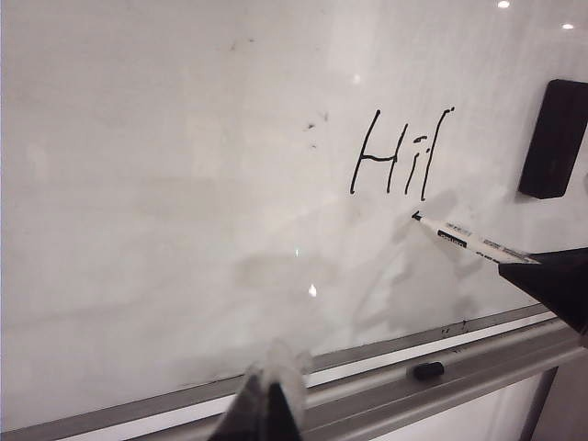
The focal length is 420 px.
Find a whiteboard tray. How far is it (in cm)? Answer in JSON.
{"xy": [367, 398], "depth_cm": 43.4}
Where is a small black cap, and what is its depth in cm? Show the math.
Location: (426, 371)
Endpoints: (411, 373), (443, 369)
Size in the image = √((443 − 411)² + (373 − 369)²) = 32 px
Actual size ≈ 3.9 cm
Depth = focal length × actual size ÷ size in the image = 420 × 3.9 ÷ 32 = 51.2 cm
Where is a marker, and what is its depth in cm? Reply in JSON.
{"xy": [470, 240], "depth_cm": 38.1}
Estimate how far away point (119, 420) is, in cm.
33.3
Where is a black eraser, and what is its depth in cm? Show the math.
Location: (554, 138)
Endpoints: (540, 198), (574, 81)
Size in the image = √((574 − 540)² + (198 − 81)²) = 122 px
Actual size ≈ 12.7 cm
Depth = focal length × actual size ÷ size in the image = 420 × 12.7 ÷ 122 = 43.7 cm
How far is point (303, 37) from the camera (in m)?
0.29
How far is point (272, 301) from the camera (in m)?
0.37
